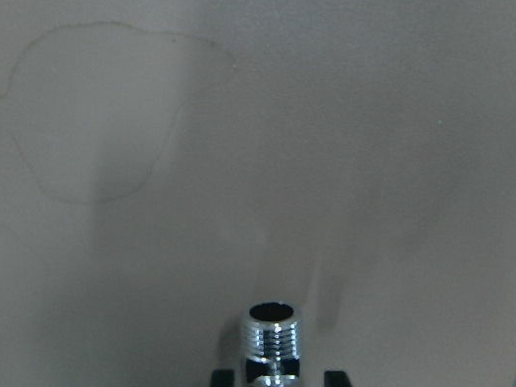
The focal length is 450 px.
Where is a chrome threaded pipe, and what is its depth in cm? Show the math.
Position in the image: (271, 330)
Edges: (243, 345), (299, 343)
Apparent size = √((299 - 243)² + (345 - 343)²) = 56 px
Real size ≈ 1.8 cm
Distance from the camera = focal length · real size / apparent size = 450 · 1.8 / 56 = 14.5 cm
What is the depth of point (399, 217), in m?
0.177
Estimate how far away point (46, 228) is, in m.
0.173
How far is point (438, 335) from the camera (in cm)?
18.4
